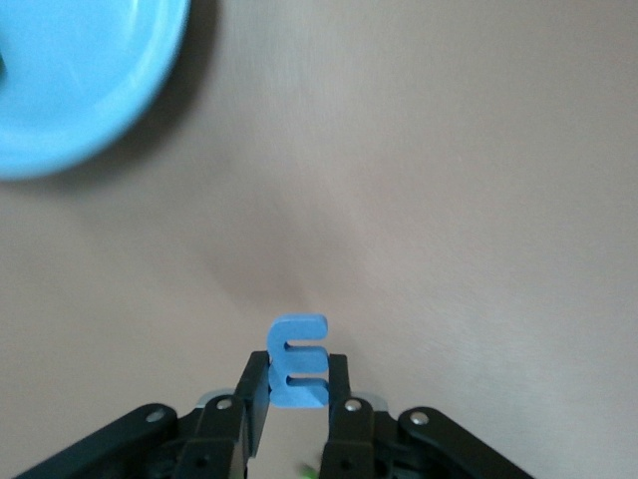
Please report the distance between the lens and the surface at (141,122).
=> Roughly 0.210m.
Along the viewing direction, how far away is the surface at (495,315)?
=> The camera is 0.207m from the surface at (495,315).
How much distance separates the camera from the surface at (480,37)?
=> 0.195m.
Give me the range from the camera to the surface at (572,459).
=> Its depth is about 0.211m.
Could you tell me how far apart the surface at (495,315) and the surface at (364,305) really are?
=> Looks like 0.071m.
From this vantage point, how far off is the surface at (364,305)?
=> Roughly 0.212m from the viewpoint.
